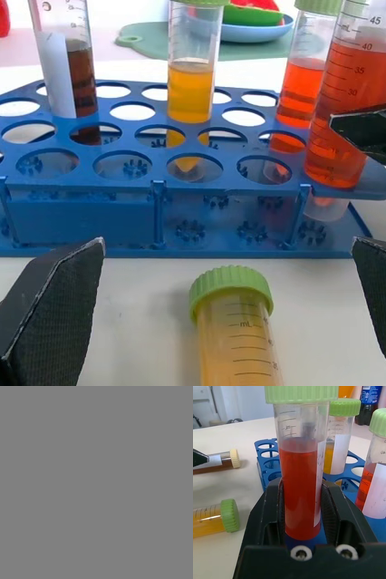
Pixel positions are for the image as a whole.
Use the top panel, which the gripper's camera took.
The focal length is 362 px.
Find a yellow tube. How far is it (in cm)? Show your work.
Location: (246, 361)
Edges: (200, 356), (273, 348)
Size in the image = √((273 − 200)² + (356 − 348)²) = 73 px
Actual size ≈ 2.7 cm
Depth = focal length × actual size ÷ size in the image = 362 × 2.7 ÷ 73 = 13.4 cm
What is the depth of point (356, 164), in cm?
17.3
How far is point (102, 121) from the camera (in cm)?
21.5
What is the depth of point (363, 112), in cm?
14.9
